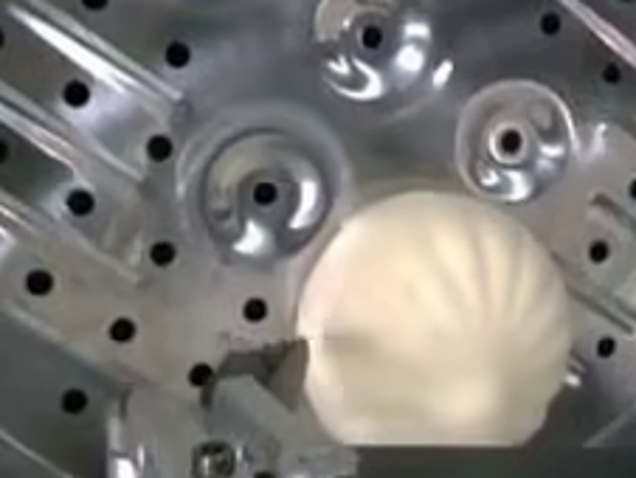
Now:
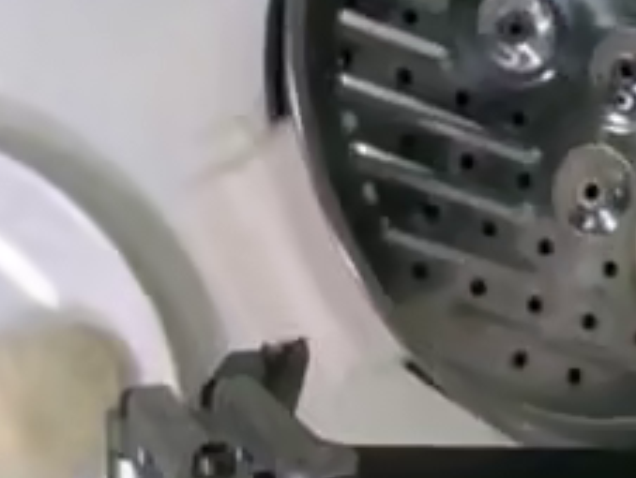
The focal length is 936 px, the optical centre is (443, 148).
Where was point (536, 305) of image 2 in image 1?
[124, 332]
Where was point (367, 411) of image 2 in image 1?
out of view
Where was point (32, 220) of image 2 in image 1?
out of view
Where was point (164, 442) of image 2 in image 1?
on the gripper
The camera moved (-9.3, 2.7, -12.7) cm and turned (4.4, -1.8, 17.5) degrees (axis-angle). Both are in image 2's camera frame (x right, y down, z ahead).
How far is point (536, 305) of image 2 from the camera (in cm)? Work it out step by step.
Same point in image 1: (124, 332)
Lens distortion: small
Corrected for the turn = (124, 332) rotated by (-4.4, 1.8, -17.5) degrees = (231, 490)
Disparity in x = 231 - 536 = -305 px
Pixels from centre = 231 - 443 = -212 px
Depth = (focal length × move right - pixels from centre × move ahead) / disparity = (936 × (-9.3) - (-212) × (-12.7)) / (-305) = (-8704.8 - 2692.4) / (-305) = -11397.2 / (-305) = 37.4 cm
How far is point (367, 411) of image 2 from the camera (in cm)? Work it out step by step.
Same point in image 1: out of view, so can't triangulate
Depth by eye ≈ 49.4 cm
